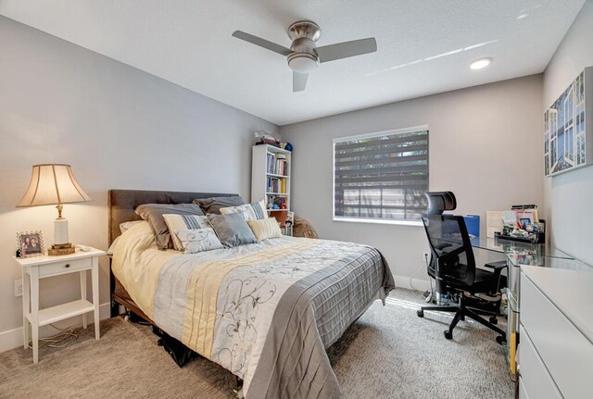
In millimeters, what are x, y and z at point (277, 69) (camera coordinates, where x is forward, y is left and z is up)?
(2594, 196, 1336)

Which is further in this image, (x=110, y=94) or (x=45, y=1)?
(x=110, y=94)

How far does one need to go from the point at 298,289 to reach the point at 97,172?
226 cm

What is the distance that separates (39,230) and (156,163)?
1132mm

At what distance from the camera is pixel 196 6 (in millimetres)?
1747

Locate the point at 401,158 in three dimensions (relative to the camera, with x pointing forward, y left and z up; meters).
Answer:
(3.46, -1.45, 0.56)

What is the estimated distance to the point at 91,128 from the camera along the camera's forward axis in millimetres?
2338

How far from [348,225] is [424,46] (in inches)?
94.9

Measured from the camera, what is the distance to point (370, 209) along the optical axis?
3.74 metres

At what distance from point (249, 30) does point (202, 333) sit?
7.32 ft

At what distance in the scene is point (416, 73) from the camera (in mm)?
2658

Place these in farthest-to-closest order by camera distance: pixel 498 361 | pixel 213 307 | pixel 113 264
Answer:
pixel 113 264 → pixel 498 361 → pixel 213 307

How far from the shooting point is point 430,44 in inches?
85.4

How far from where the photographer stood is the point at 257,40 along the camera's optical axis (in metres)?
1.76

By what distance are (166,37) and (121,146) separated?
1.15m

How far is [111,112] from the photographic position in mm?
2465

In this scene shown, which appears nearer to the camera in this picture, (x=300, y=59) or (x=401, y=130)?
(x=300, y=59)

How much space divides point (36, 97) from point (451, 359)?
3.83 metres

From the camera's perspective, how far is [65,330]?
7.10ft

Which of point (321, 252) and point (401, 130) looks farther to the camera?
point (401, 130)

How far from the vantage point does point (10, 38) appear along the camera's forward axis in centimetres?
193

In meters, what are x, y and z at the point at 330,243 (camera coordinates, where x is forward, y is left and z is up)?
(2.57, -0.35, -0.45)

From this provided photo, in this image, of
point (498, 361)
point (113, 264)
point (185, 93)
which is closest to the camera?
point (498, 361)
